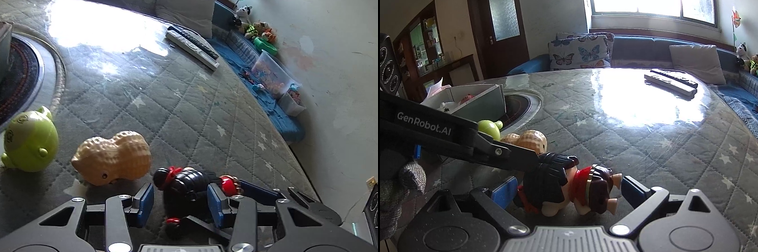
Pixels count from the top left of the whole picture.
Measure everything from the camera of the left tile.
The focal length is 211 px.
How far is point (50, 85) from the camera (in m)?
0.22
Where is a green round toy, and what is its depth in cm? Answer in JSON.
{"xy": [29, 139], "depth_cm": 12.2}
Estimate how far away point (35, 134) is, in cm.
12.6
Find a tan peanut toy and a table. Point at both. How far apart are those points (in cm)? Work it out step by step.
Tan peanut toy: at (113, 157), depth: about 16.6 cm
Table: at (151, 96), depth: about 30.7 cm
Offset across the image: about 7.8 cm
Depth offset = 30.7 - 16.6 = 14.1 cm
Distance = sqrt(offset across the image^2 + depth offset^2) = sqrt(7.8^2 + 14.1^2) = 16.1 cm
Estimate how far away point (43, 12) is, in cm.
30.4
